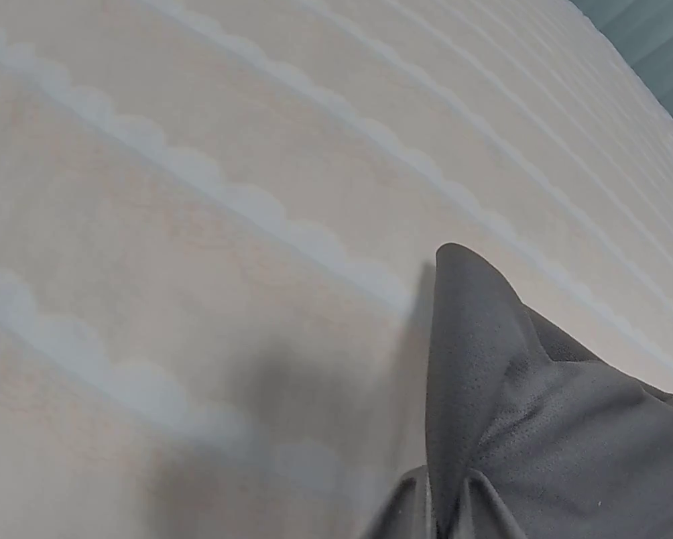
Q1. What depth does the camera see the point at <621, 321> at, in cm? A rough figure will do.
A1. Maybe 21 cm.

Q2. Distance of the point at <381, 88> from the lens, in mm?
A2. The depth is 197 mm.

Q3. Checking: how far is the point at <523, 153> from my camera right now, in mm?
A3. It's 232 mm away.

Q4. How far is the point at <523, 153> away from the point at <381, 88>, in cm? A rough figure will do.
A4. Somewhere around 12 cm.

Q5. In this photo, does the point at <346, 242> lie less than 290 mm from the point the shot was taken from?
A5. Yes

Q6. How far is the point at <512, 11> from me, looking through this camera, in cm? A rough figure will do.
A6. The camera is 38 cm from the point at <512, 11>.

